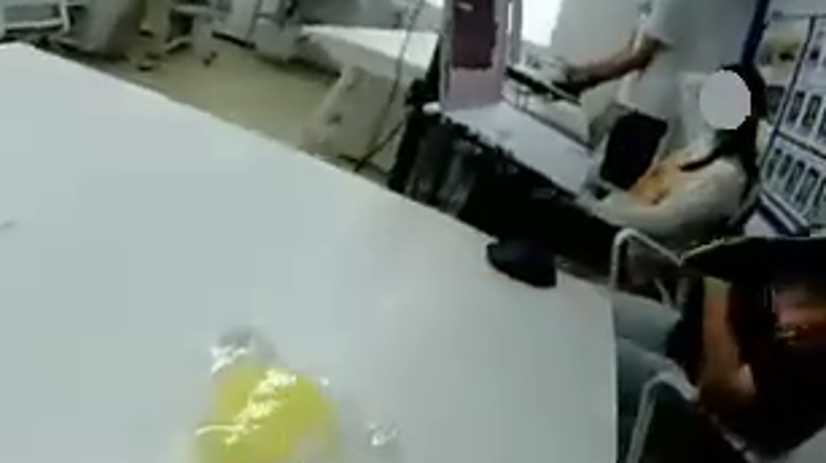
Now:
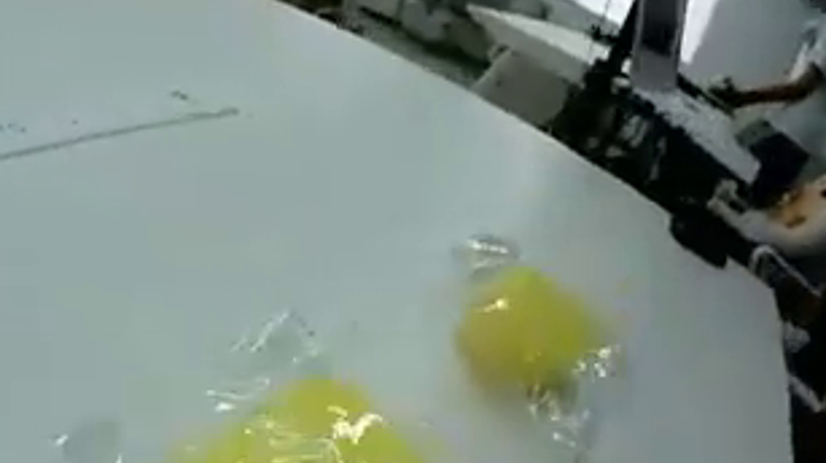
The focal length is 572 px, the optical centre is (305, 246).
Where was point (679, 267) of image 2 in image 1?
[503, 296]
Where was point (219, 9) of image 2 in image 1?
[29, 90]
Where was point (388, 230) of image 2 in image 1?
[155, 330]
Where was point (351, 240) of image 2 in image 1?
[115, 350]
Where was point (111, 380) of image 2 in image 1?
out of view
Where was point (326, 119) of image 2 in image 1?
[112, 210]
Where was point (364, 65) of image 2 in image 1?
[166, 132]
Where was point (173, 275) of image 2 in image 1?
out of view
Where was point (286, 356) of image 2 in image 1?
out of view
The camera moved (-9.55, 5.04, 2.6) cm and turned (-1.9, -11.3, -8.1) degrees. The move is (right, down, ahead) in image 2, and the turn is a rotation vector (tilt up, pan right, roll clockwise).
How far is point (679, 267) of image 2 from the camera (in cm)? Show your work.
Same point in image 1: (503, 296)
Lens distortion: too large to triangulate
Depth by eye ≈ 52.8 cm
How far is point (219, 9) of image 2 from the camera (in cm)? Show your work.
Same point in image 1: (29, 90)
Lens distortion: too large to triangulate
Depth by eye ≈ 83.6 cm
